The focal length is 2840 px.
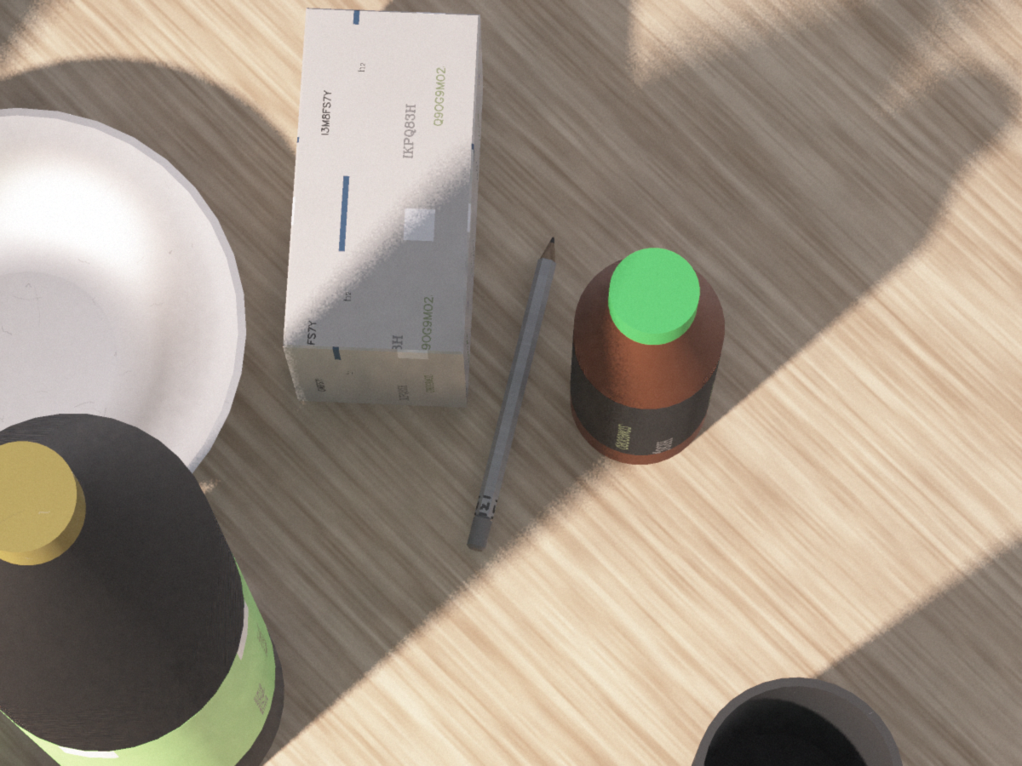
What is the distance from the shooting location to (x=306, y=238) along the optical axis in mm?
1014

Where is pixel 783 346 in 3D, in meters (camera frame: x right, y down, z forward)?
(0.104, -0.014, 1.078)

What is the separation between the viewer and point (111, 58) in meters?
1.111

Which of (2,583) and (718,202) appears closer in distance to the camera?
(2,583)

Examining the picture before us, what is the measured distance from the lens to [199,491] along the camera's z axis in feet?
2.698

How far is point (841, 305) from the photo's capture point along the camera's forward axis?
1082mm

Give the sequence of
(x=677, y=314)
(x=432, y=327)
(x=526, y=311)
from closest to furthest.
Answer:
(x=677, y=314)
(x=432, y=327)
(x=526, y=311)

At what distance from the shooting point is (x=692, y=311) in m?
0.942

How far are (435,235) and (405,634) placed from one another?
150mm

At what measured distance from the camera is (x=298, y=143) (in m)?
1.024

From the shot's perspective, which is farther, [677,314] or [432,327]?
[432,327]

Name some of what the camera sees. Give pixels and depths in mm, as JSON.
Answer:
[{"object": "pencil", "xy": [512, 400], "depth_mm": 1065}]

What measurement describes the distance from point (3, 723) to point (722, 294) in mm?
313

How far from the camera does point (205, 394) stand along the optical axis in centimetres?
105.0

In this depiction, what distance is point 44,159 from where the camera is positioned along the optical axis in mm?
1075

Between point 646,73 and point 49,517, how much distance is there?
435 mm

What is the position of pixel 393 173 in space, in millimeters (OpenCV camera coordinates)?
(-42, -75, 1020)

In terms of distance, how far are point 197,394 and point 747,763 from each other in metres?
0.244
